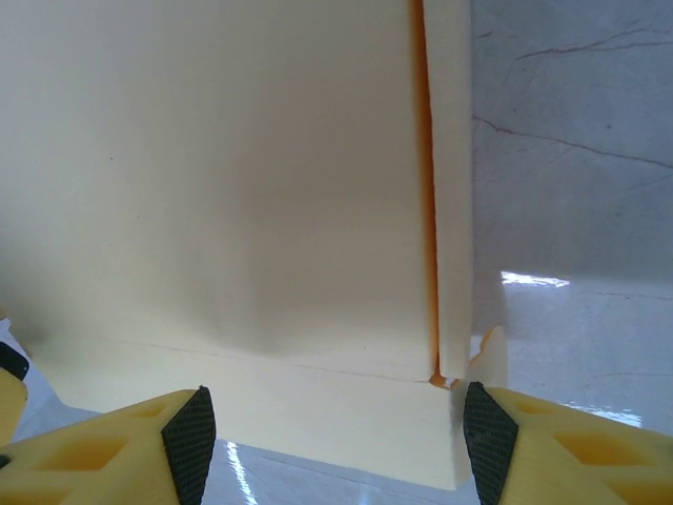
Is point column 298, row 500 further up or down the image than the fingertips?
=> Down
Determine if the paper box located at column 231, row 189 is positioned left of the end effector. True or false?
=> True
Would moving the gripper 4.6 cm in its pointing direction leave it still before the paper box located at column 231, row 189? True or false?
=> False
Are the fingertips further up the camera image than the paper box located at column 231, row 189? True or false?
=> False
